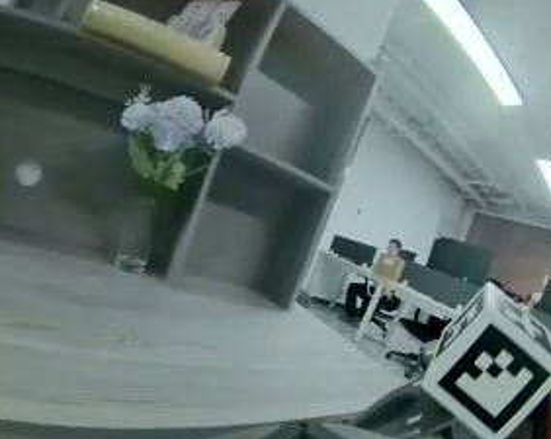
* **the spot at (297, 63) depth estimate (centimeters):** 65
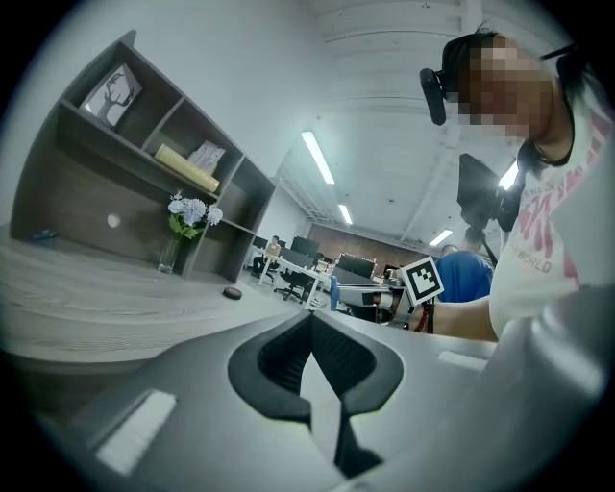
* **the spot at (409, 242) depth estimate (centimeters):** 433
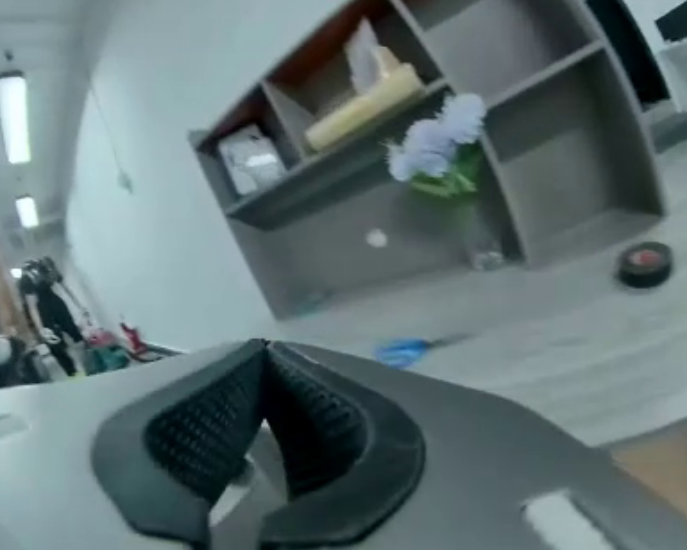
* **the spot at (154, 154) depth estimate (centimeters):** 98
